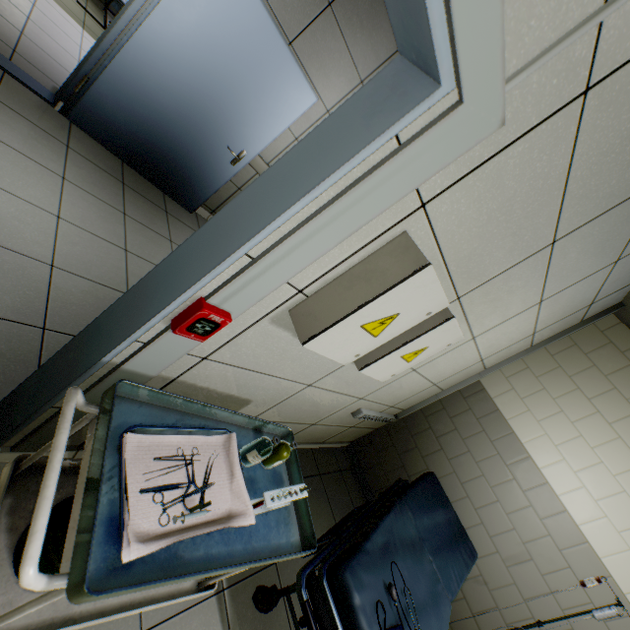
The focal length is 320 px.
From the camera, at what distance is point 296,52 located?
3244mm

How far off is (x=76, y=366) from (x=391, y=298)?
3.74 feet

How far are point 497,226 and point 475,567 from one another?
3.53 m

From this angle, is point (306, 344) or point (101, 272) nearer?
point (306, 344)

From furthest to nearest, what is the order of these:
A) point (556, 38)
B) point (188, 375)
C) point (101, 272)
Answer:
point (101, 272) → point (188, 375) → point (556, 38)

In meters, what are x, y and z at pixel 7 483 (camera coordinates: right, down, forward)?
(-1.05, 0.57, 1.07)

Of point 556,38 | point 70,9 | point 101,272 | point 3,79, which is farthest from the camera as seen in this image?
point 70,9

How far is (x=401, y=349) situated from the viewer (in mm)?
1484

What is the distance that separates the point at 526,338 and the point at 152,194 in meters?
4.13

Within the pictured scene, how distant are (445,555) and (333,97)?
4.71 meters

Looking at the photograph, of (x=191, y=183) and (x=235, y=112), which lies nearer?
(x=235, y=112)

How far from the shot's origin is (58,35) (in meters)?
3.77

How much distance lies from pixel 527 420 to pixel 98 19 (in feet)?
28.1

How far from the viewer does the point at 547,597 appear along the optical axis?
111 inches

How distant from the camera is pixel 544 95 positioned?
32.0 inches

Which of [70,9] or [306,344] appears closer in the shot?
[306,344]

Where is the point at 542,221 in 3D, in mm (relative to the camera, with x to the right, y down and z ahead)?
(952, -388, 1315)

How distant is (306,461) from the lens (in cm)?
321

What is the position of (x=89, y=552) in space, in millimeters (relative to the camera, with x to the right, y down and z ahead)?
(-493, 519, 688)

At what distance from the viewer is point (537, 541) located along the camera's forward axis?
2.96 metres

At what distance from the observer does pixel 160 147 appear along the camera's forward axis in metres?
3.37

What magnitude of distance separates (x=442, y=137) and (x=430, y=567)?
2.76 metres

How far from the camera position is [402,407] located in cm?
344
